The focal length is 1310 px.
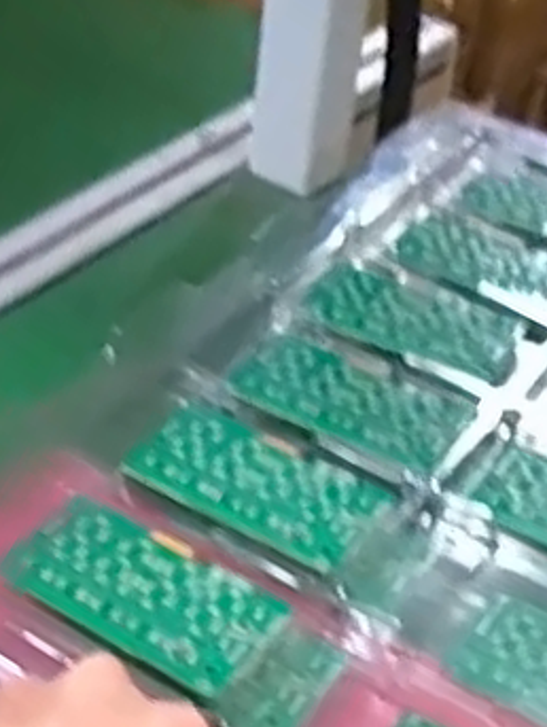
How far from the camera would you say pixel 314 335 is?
56.4 cm

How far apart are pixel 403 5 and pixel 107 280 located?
0.207 meters

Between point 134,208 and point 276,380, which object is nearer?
point 276,380

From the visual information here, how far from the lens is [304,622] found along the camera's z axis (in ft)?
1.416

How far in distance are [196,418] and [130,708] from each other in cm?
21.1

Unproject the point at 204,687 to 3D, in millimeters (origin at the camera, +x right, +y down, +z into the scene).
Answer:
(-22, 101, 400)

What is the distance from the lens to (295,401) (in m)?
0.531

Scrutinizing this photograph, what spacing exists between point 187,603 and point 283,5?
341mm

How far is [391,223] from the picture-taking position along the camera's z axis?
0.650 metres

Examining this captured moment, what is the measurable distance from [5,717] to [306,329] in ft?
0.972

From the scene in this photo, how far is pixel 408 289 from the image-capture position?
60.3cm

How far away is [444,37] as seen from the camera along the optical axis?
0.882 m

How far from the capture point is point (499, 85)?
75.26 inches

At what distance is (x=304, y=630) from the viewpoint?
1.411ft

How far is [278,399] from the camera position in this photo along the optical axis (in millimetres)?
530

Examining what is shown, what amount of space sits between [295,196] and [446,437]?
0.706ft

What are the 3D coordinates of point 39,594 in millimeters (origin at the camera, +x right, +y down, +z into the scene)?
(-79, 77, 432)

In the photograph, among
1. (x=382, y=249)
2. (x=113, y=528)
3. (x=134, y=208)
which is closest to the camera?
(x=113, y=528)

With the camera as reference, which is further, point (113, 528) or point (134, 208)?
point (134, 208)

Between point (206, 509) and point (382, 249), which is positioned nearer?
point (206, 509)

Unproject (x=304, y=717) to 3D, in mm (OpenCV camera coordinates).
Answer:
(10, 114, 414)

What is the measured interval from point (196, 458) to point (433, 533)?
0.304ft

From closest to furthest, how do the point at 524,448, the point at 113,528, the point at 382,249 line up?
the point at 113,528, the point at 524,448, the point at 382,249
